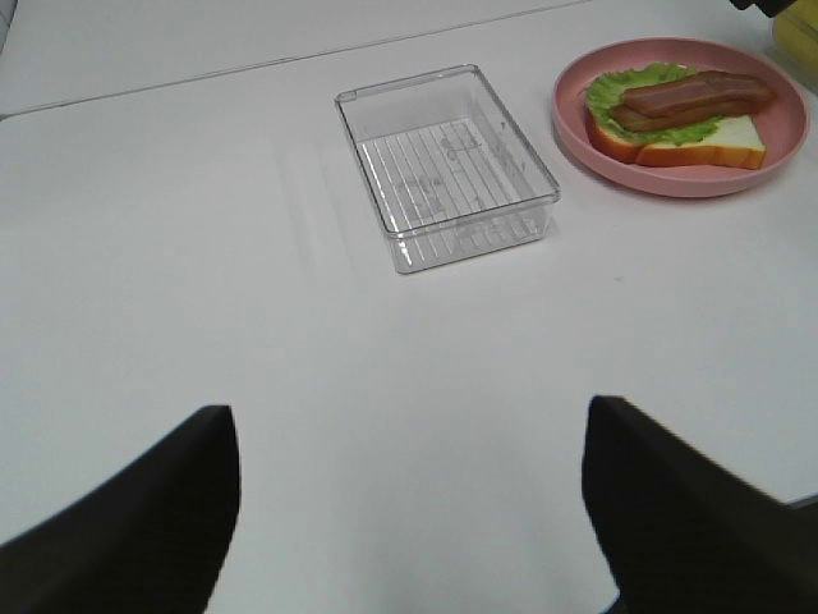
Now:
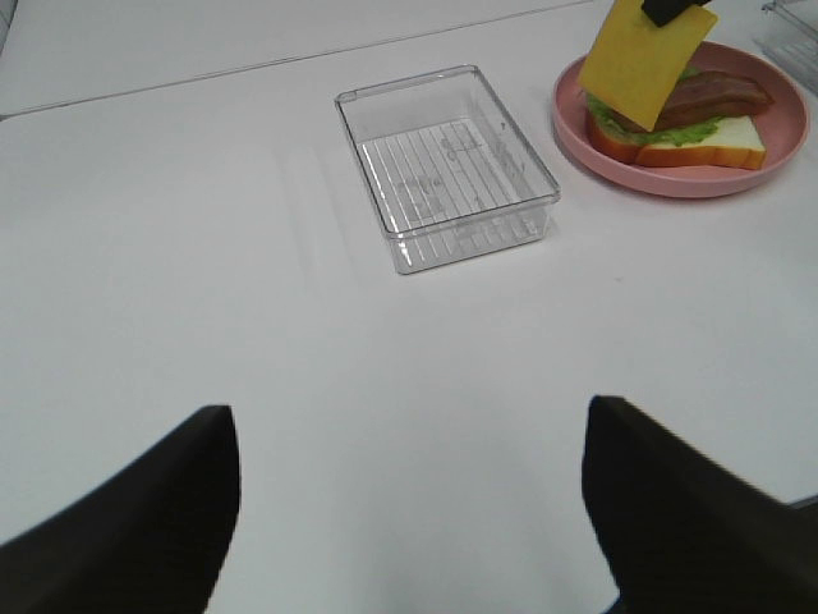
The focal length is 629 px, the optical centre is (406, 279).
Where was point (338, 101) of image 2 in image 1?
[337, 101]
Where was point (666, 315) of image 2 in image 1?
[666, 314]
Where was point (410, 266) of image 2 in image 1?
[410, 266]
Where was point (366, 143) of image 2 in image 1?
[366, 143]
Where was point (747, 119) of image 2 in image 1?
[746, 119]
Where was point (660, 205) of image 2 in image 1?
[660, 204]
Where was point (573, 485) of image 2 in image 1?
[573, 485]
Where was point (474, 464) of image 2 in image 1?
[475, 464]
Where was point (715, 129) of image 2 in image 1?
[715, 129]
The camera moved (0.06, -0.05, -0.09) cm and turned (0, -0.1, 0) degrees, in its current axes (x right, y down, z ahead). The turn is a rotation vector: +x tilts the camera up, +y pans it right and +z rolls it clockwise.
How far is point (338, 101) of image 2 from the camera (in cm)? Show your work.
In image 1: (337, 101)
Lens distortion: small
With the camera's turn undone = (337, 101) rotated by (0, 0.1, 0) degrees = (338, 101)
Disparity in x = 338 - 338 = 0 px, too small to triangulate
Depth by eye ≈ 55.2 cm
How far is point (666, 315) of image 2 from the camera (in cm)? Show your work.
In image 1: (666, 314)
Lens distortion: small
With the camera's turn undone = (666, 314) rotated by (0, 0.1, 0) degrees = (667, 314)
Disparity in x = 667 - 666 = 1 px, too small to triangulate
Depth by eye ≈ 43.9 cm
